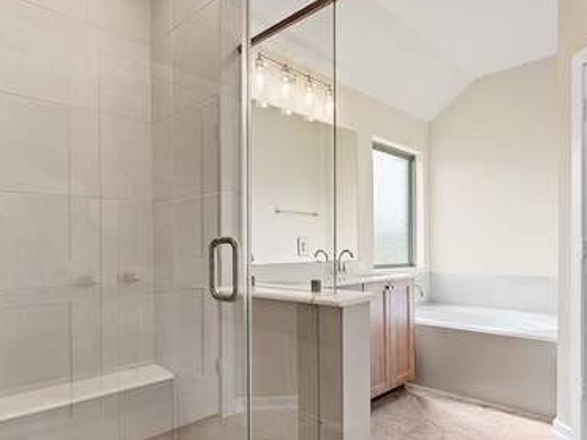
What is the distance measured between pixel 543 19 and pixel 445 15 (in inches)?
28.8

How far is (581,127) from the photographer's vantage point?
193cm

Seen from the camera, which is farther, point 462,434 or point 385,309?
point 385,309

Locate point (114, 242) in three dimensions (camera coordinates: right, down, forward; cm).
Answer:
(-73, 10, 181)

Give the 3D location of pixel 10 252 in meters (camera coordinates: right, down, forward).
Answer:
(-1.04, 0.13, 1.66)

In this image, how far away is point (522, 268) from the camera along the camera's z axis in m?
3.35

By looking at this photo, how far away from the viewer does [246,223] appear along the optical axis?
1446mm

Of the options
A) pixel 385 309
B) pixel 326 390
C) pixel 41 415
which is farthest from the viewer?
pixel 385 309

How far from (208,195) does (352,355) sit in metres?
0.81

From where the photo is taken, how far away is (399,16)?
2852 millimetres

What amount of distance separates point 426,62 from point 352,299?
2.78 metres

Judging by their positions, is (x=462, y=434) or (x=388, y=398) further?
(x=388, y=398)

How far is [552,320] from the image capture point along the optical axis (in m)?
2.89

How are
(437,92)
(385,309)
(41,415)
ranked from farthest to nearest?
(437,92) → (385,309) → (41,415)

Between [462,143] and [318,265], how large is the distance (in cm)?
288

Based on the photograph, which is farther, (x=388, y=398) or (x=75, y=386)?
(x=388, y=398)

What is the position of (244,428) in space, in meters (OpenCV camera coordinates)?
(-0.16, 0.72, 1.38)

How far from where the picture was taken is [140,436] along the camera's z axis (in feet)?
5.60

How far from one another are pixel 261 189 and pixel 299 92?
0.52m

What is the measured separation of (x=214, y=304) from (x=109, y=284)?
530mm

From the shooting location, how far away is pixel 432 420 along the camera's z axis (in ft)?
7.52

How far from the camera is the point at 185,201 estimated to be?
1713mm

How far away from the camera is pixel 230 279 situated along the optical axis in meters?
1.47
